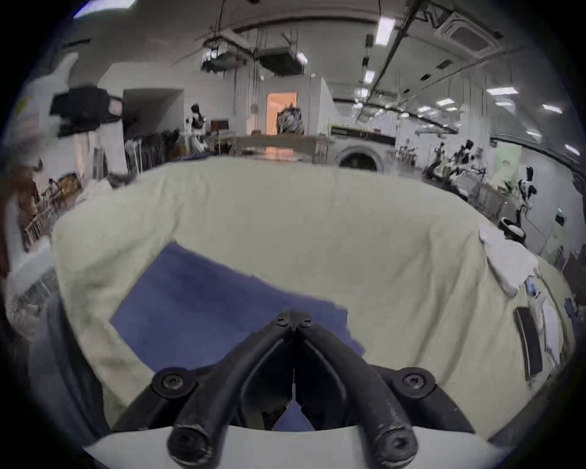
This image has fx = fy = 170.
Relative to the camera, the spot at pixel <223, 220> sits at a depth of 0.340 metres.
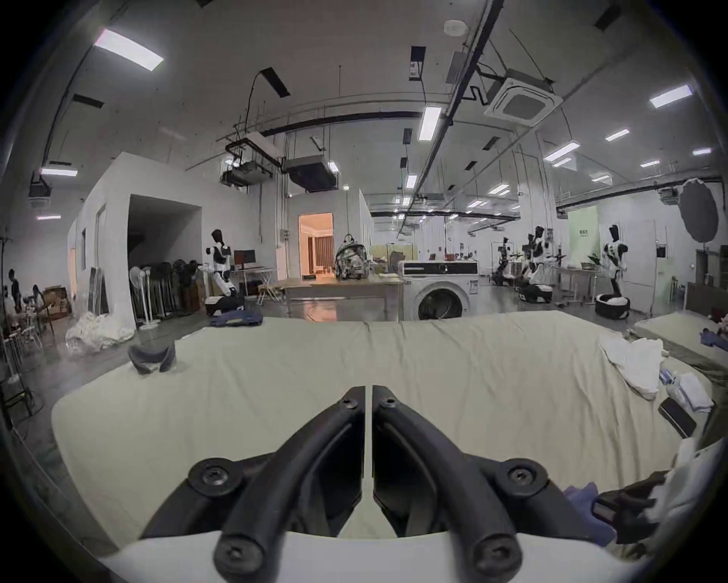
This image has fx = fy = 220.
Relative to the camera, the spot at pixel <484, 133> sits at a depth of 5.207 metres.
